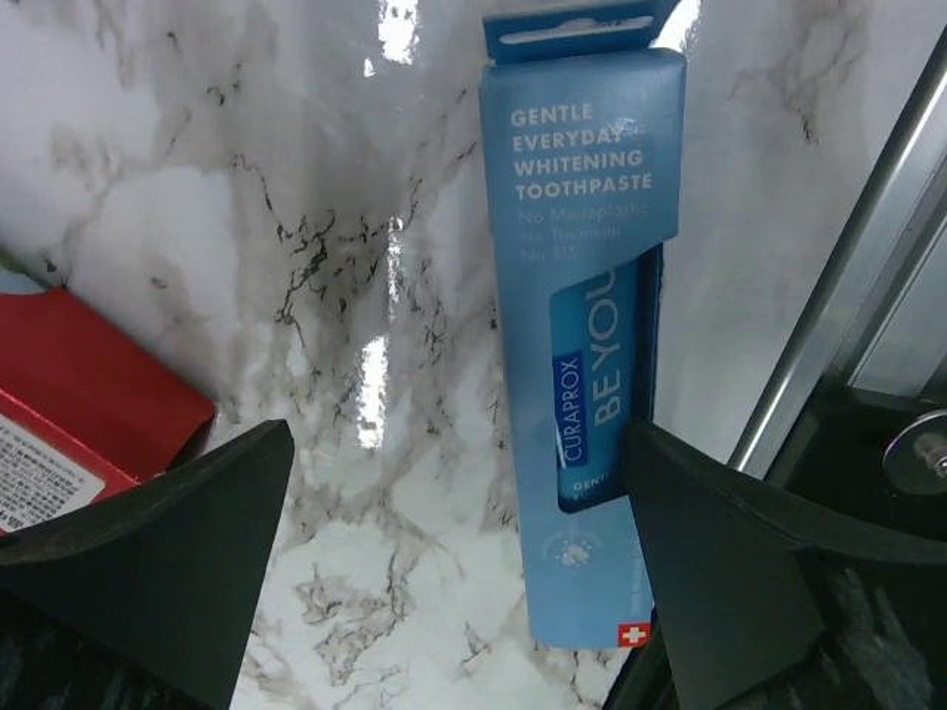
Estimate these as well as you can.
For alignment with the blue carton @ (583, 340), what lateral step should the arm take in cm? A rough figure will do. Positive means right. 3
